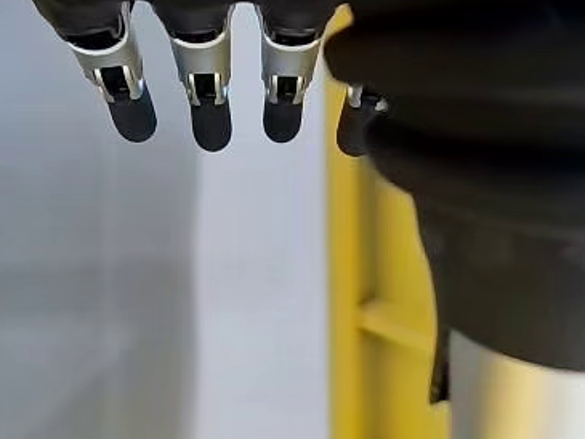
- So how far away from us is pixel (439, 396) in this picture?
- around 7.7 centimetres
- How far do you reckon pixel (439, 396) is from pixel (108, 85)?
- around 12.7 centimetres
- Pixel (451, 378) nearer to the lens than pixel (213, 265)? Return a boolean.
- true
